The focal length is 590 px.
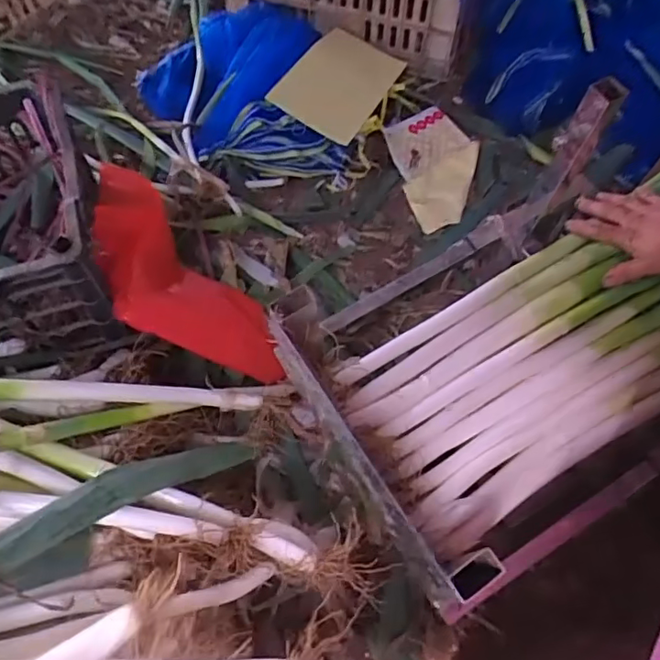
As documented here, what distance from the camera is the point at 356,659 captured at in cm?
70.0

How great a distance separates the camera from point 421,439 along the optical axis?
0.619m

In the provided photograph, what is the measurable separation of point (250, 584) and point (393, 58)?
1000mm

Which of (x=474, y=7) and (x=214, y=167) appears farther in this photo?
(x=474, y=7)

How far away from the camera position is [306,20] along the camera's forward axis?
114.0cm

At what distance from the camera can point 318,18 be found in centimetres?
110.3

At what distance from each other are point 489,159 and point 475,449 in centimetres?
65.3

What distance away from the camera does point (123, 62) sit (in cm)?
123.6

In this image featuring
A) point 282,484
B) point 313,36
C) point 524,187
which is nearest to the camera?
point 282,484

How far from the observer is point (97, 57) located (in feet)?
4.048

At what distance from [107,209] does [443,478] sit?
53.6 cm

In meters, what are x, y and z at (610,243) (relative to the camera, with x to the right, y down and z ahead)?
(0.336, -0.104, 0.701)

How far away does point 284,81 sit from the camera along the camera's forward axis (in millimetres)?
1039

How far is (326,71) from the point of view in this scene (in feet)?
3.581

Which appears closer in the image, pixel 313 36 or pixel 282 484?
pixel 282 484

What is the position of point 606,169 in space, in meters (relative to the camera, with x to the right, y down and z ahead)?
(0.523, -0.305, 1.108)

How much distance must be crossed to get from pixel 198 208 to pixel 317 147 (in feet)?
0.773

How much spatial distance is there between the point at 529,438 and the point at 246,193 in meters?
0.659

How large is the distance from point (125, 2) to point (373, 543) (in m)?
1.244

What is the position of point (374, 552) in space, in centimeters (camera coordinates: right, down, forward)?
(5.8, 28.8, 75.8)

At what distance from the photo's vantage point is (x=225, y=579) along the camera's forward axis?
56.0 centimetres

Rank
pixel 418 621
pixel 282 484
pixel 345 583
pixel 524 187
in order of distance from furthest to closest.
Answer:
1. pixel 524 187
2. pixel 282 484
3. pixel 418 621
4. pixel 345 583

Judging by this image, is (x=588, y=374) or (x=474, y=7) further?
(x=474, y=7)
